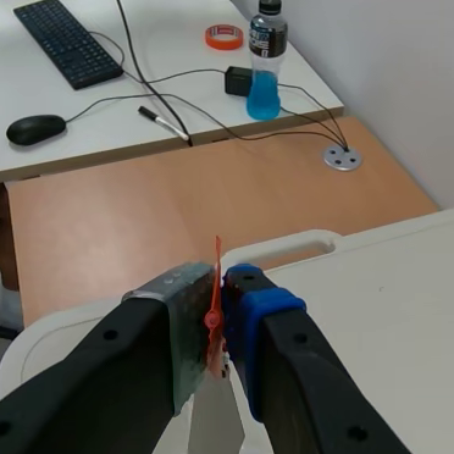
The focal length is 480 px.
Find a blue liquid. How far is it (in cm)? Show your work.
Pixel: (263, 99)
Edge pixels: (263, 71), (263, 120)
Apparent size = 120 - 71 = 49 px
Real size ≈ 9.2 cm
Depth = focal length * real size / apparent size = 480 * 9.2 / 49 = 90.1 cm
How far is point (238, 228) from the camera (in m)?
0.79
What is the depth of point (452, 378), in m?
0.41
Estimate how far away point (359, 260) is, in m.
0.48
